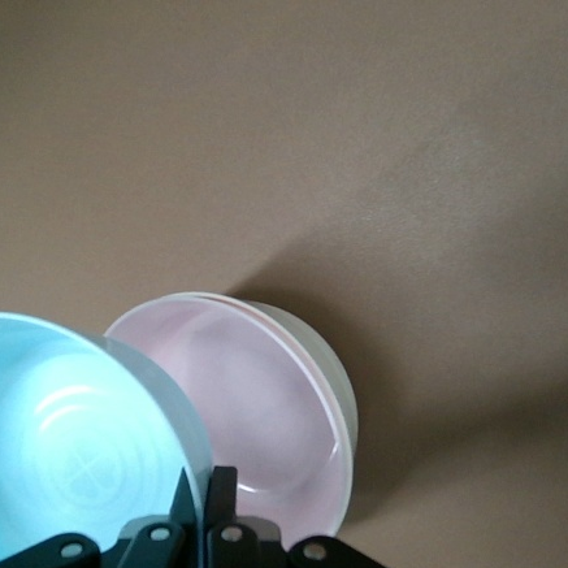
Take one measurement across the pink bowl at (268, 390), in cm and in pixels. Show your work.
True size: about 11.3 cm
Edge pixels: (182, 292), (346, 511)
Size in the image = sqrt((346 - 182)^2 + (511 - 292)^2) = 274 px
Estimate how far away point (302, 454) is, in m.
0.225
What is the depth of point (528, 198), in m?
0.175
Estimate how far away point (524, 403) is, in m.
0.187
